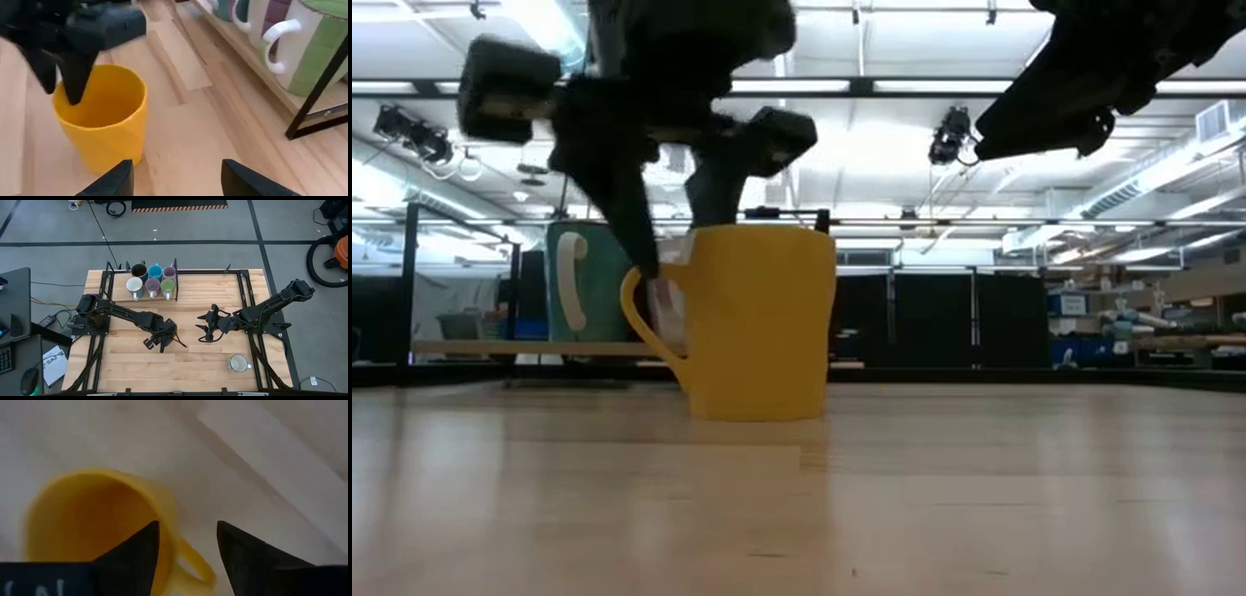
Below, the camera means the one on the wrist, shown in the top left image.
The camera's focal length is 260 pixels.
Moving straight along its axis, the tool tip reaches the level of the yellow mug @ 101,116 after 0.188 meters.
